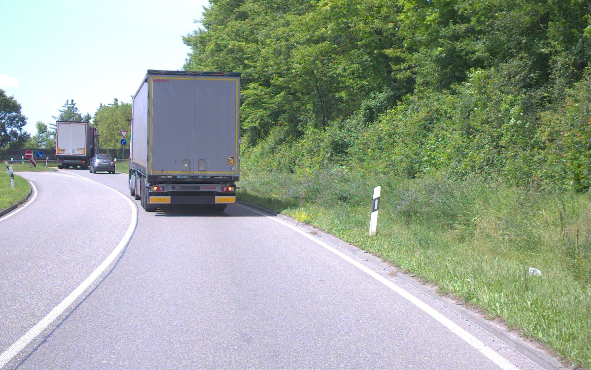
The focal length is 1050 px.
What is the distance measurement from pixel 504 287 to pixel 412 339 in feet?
7.98

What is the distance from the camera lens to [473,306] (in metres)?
10.6

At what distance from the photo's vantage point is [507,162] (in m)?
22.6

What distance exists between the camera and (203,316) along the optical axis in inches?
411

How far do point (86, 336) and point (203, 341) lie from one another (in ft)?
3.53

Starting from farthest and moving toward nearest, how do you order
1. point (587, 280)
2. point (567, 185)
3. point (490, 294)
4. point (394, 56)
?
1. point (394, 56)
2. point (567, 185)
3. point (587, 280)
4. point (490, 294)

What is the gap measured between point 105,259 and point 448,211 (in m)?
8.02

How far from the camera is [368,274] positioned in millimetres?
14235

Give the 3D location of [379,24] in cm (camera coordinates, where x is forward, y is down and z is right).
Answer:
(3472, -510, 283)

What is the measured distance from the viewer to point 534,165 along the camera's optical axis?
21.0m

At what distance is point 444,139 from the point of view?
28.3 meters

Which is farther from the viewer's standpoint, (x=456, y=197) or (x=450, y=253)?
(x=456, y=197)

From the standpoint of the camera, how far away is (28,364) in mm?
7991

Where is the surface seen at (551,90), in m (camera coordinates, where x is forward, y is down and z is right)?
(22.33, -1.90, 5.46)

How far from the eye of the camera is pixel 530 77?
2283 centimetres

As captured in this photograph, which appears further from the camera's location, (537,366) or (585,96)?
(585,96)

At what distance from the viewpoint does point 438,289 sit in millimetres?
12123

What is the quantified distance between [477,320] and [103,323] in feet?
11.7

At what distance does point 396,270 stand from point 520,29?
11.4 m

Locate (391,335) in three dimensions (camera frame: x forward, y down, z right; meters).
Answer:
(9.22, 1.34, 0.86)

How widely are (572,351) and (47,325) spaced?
15.8ft

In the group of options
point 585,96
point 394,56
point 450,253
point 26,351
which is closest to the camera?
point 26,351

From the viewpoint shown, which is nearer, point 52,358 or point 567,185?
point 52,358
